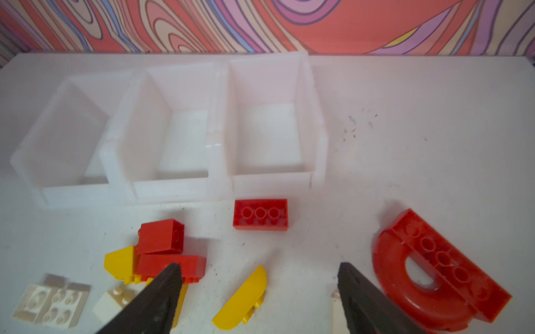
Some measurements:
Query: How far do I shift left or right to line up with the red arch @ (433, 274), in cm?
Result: 18.0 cm to the right.
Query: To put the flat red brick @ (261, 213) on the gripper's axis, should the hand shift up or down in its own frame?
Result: Down.
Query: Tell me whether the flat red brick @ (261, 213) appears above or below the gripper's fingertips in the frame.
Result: Above.
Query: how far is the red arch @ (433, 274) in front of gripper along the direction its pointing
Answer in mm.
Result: 58 mm.
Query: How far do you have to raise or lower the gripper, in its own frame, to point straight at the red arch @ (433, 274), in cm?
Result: 8.8 cm down.
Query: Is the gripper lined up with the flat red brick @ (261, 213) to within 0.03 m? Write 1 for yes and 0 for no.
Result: 0
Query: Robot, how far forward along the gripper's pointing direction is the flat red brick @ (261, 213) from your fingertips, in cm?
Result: 11.3 cm.
